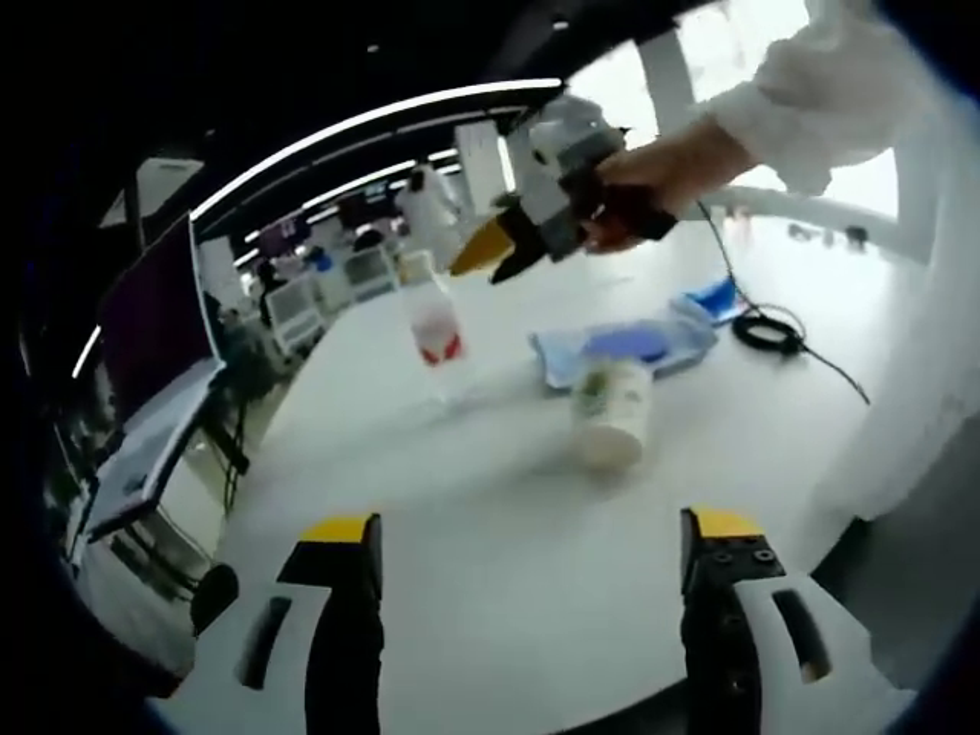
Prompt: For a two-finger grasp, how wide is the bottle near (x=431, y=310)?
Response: 51 mm

